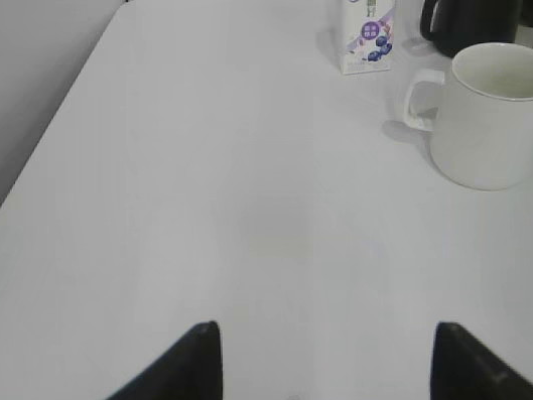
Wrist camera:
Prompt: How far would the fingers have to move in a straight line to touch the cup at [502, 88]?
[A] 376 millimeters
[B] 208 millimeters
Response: A

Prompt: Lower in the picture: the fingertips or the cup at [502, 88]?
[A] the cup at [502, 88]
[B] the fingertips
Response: B

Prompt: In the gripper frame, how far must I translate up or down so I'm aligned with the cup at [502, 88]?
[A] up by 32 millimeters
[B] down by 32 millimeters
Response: A

